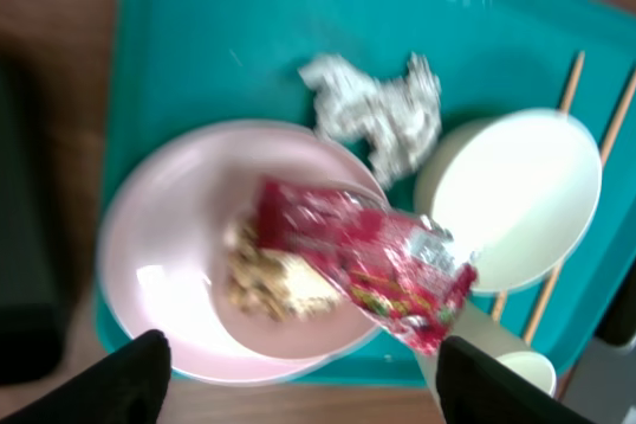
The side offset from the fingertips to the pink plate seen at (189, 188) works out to three inches left.
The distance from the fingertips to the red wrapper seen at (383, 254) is five inches.
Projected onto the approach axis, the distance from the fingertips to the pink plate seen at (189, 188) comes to five inches.
